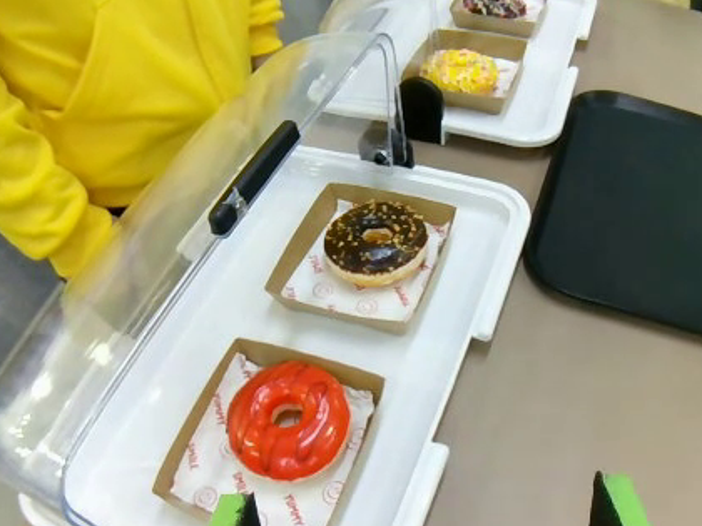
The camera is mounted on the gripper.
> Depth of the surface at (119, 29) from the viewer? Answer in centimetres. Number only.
55.0
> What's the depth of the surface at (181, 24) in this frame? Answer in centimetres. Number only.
61.2
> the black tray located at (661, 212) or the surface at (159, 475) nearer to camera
surface at (159, 475)
